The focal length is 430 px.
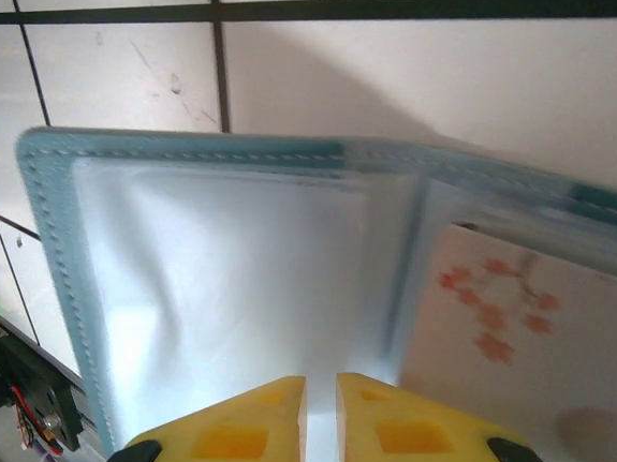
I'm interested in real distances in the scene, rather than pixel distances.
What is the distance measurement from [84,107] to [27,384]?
10.36 inches

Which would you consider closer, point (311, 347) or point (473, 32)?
point (473, 32)

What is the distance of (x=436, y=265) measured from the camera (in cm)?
7.6

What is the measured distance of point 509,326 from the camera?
0.233 feet

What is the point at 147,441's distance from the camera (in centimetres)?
6.3

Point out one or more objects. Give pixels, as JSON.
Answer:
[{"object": "card holder", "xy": [217, 257]}]

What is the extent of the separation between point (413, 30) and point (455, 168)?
0.026 meters

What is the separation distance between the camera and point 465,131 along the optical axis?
78mm

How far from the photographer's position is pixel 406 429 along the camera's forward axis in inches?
2.71

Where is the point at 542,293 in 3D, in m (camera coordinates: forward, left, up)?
(0.067, -0.037, -0.010)

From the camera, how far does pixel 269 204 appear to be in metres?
0.090

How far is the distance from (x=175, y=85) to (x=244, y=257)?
0.056 m

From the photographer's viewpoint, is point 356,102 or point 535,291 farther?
point 356,102

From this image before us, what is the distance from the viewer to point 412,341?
0.275 feet

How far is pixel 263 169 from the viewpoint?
0.086 meters

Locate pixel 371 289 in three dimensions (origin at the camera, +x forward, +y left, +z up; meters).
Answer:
(0.093, -0.014, -0.013)
